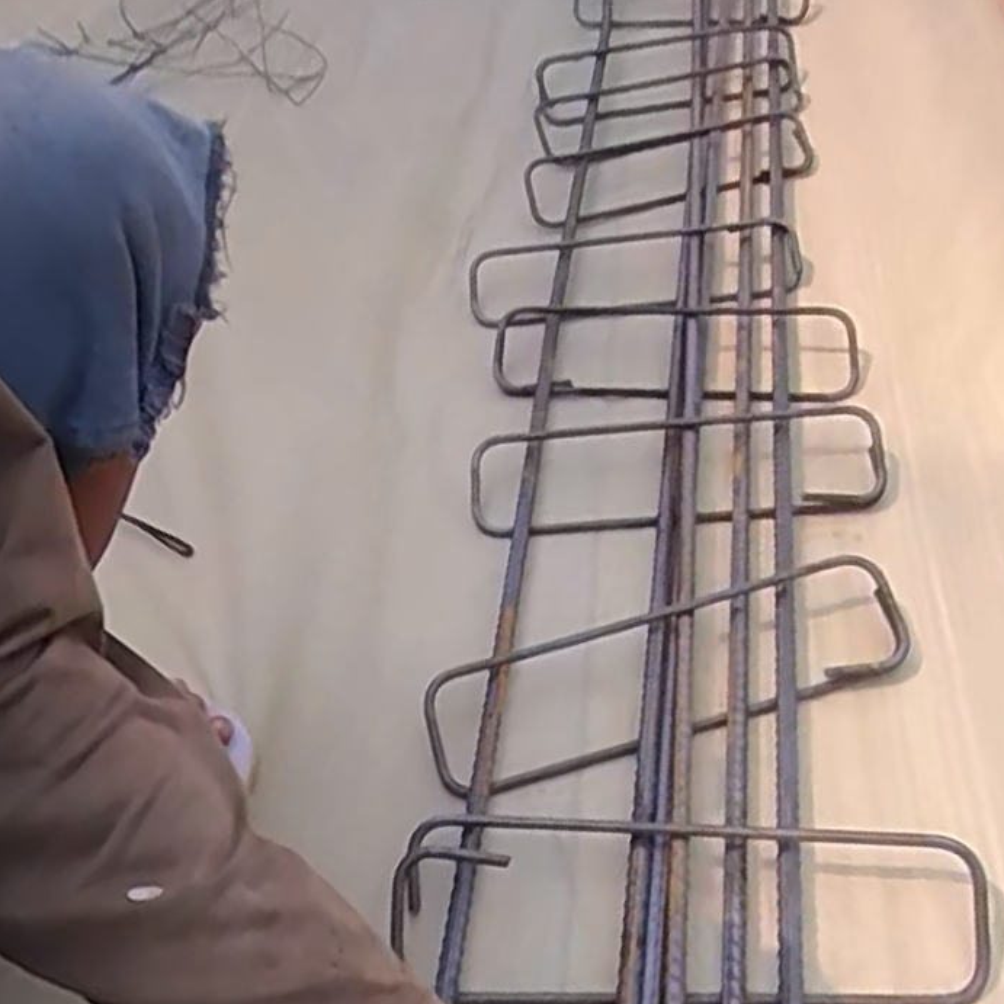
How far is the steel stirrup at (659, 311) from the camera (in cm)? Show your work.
Endpoints: (493, 346), (862, 353)
True size ≈ 31.3 cm
Size in pixels = √((862 - 493)² + (353 - 346)²) = 369 px
Focal length ≈ 990 px
Distance from the camera = focal length · true size / size in pixels = 990 · 31.3 / 369 = 84.0 cm
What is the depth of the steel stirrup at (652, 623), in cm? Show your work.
Endpoints: (428, 745), (900, 607)
True size ≈ 30.9 cm
Size in pixels = √((900 - 428)² + (745 - 607)²) = 492 px
Distance from the camera = focal length · true size / size in pixels = 990 · 30.9 / 492 = 62.2 cm
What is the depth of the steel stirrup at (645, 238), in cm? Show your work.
Endpoints: (468, 292), (799, 250)
True size ≈ 30.7 cm
Size in pixels = √((799 - 468)² + (292 - 250)²) = 334 px
Distance from the camera = focal length · true size / size in pixels = 990 · 30.7 / 334 = 91.0 cm
